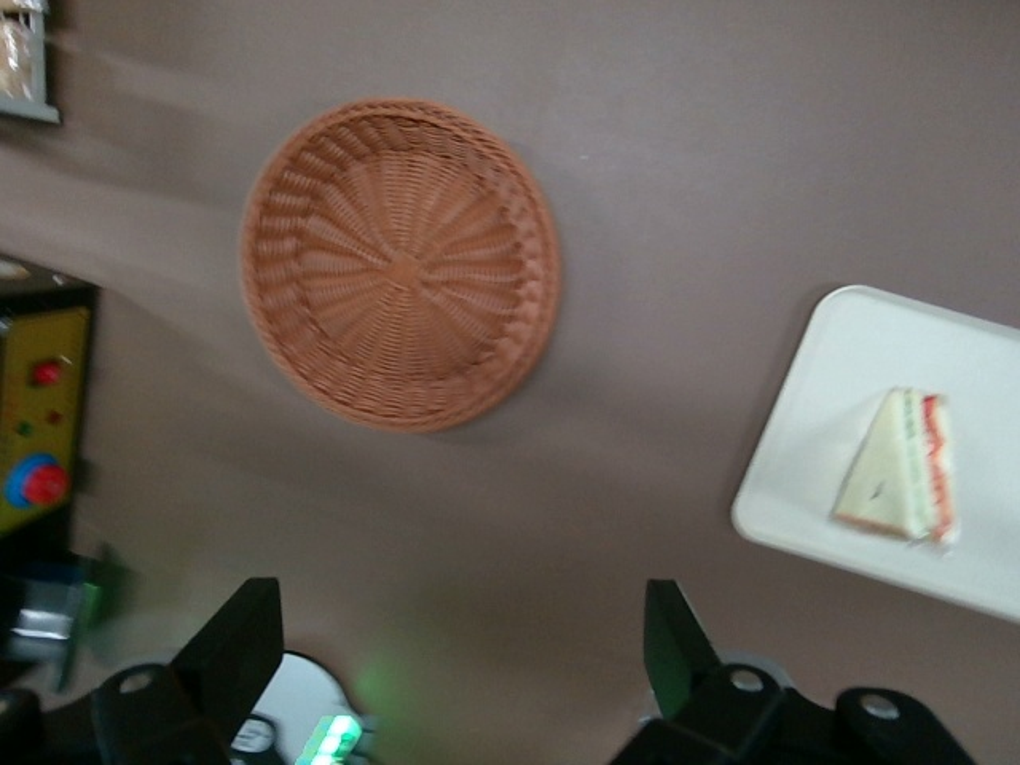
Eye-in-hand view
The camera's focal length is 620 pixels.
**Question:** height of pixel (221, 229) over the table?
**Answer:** Relative to the table, the height of pixel (221, 229) is 0 millimeters.

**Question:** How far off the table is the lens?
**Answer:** The lens's height over the table is 599 millimeters.

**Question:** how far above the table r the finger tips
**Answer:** The tool tip's height over the table is 456 millimeters.

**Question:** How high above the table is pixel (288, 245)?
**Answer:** Pixel (288, 245) is 21 millimeters above the table.

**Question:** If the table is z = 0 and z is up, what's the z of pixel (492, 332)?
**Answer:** Pixel (492, 332) is 16 millimeters above the table.

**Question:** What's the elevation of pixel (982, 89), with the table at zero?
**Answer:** Measured up from the table, pixel (982, 89) is at 0 millimeters.

